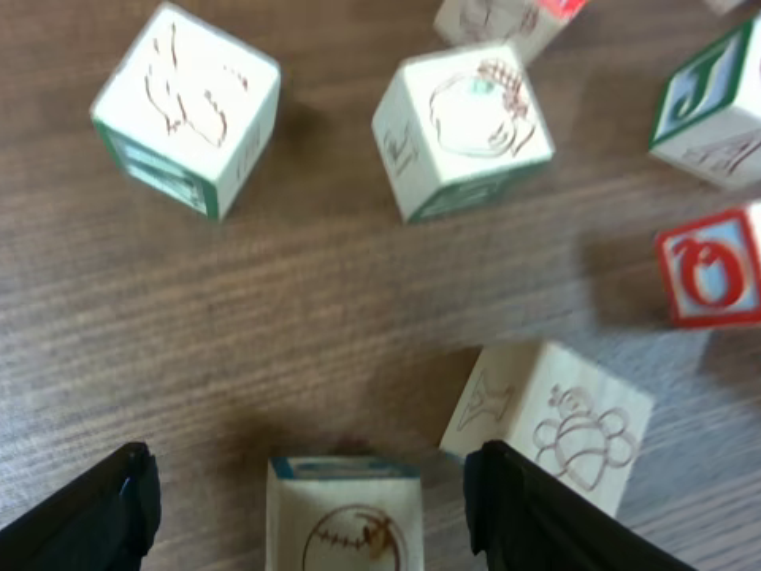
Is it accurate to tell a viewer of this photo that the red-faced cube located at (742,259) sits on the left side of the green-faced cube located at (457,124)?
no
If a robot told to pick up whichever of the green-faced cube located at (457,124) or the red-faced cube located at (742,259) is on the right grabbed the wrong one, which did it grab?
the green-faced cube
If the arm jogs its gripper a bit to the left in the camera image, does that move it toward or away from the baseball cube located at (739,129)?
away from
